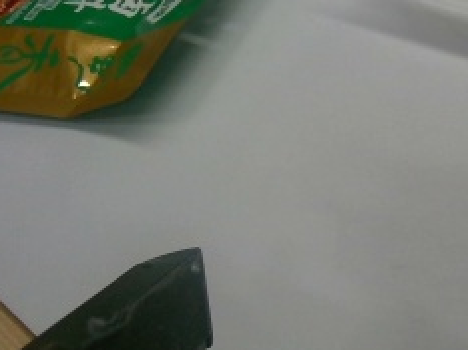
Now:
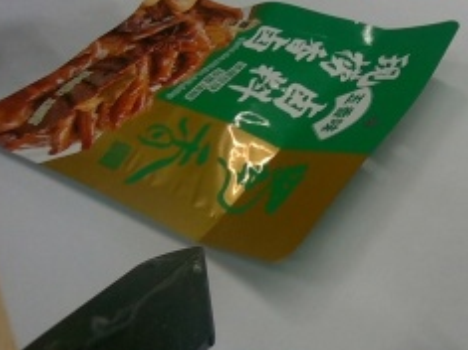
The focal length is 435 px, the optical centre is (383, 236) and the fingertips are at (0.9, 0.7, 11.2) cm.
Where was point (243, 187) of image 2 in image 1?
[96, 74]
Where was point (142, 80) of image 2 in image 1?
out of view
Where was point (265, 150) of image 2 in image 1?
[109, 43]
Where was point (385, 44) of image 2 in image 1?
out of view
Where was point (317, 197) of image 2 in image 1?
[152, 54]
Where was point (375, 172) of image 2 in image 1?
[201, 42]
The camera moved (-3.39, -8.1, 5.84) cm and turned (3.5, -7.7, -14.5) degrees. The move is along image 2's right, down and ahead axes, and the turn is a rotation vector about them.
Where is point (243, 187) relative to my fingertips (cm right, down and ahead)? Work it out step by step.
Match in image 1: (96, 74)
Lens distortion: small
Without the rotation = (96, 74) rotated by (-3.5, 7.7, 14.5) degrees = (219, 60)
Parallax in y = 60 - 187 = -127 px
Pixels from centre = 60 - 236 = -176 px
Depth = (focal length * move down - pixels from centre * move ahead) / parallax = (435 * (-8.1) - (-176) * 5.84) / (-127) = (-3523.5 - (-1027.84)) / (-127) = -2495.66 / (-127) = 19.7 cm
Right of the camera = (x - centre x) * depth / focal length = (243 - 383) * 19.7 / 435 = -6.3 cm
Down from the camera = (y - centre y) * depth / focal length = (187 - 236) * 19.7 / 435 = -2.2 cm
From the fingertips = (right, down, depth) - fingertips = (-6.3, -2.2, 19.7) - (0.9, 0.7, 11.2) = (-7.2, -2.9, 8.5) cm
Between the fingers? no
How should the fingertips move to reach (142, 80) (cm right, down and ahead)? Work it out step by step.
Match in image 1: out of view, so can't triangulate
Depth by eye ~ 23.5 cm
Right of the camera ~ -13.2 cm
Down from the camera ~ -8.5 cm
From the fingertips = (right, down, depth) - fingertips = (-13.2, -8.5, 23.5) - (0.9, 0.7, 11.2) = (-14.1, -9.2, 12.3) cm
Between the fingers? no
